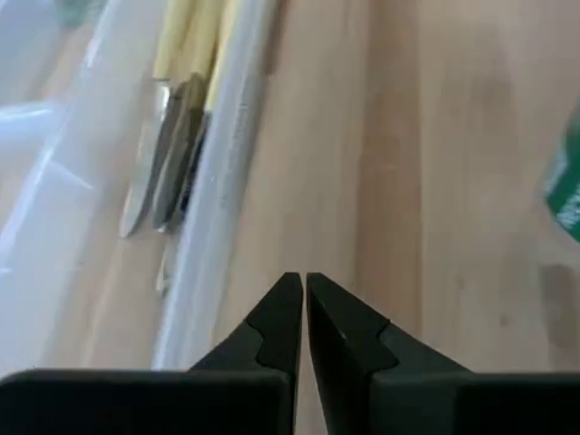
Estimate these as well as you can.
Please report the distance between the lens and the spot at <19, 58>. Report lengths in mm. about 305 mm
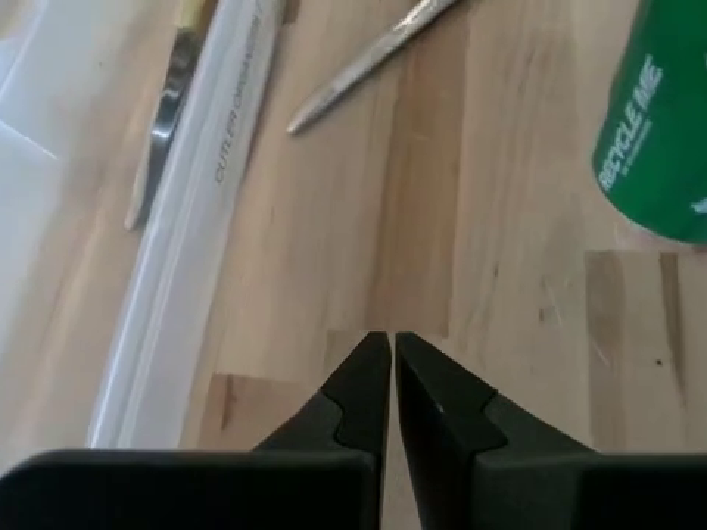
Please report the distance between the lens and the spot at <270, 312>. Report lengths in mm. about 186 mm
